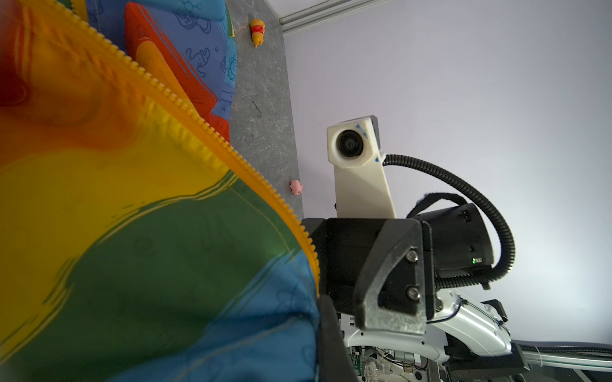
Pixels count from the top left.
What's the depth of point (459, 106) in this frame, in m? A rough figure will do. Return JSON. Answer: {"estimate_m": 0.62}
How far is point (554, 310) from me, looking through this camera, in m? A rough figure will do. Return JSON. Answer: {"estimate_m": 0.61}
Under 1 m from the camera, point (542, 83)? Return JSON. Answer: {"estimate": true}
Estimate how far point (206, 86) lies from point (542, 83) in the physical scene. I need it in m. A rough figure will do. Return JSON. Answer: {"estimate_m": 0.81}
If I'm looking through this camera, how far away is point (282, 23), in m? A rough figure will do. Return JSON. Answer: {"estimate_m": 0.70}
